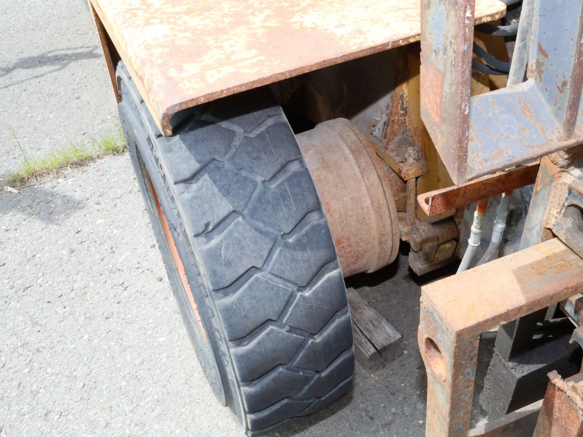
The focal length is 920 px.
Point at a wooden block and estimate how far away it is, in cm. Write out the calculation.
Location: (372, 333)
Edge pixels: (348, 289), (388, 363)
Span in pixels = √((388 - 348)² + (363 - 289)²) = 84 px
Real span ≈ 25.9 cm
Depth = focal length × real span / span in pixels = 920 × 25.9 / 84 = 283.7 cm
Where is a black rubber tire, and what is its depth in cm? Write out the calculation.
Location: (246, 253)
Edge pixels: (122, 66), (304, 414)
Span in pixels = √((304 - 122)² + (414 - 66)²) = 393 px
Real span ≈ 93.4 cm
Depth = focal length × real span / span in pixels = 920 × 93.4 / 393 = 218.6 cm
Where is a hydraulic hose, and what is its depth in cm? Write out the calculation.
Location: (497, 230)
Edge pixels: (486, 262), (509, 193)
Span in pixels = √((509 - 486)² + (262 - 193)²) = 73 px
Real span ≈ 18.8 cm
Depth = focal length × real span / span in pixels = 920 × 18.8 / 73 = 236.9 cm
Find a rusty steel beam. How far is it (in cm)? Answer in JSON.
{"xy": [521, 286], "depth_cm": 191.4}
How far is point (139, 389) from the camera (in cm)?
285.2
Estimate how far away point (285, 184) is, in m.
2.16
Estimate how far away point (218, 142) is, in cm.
211.5
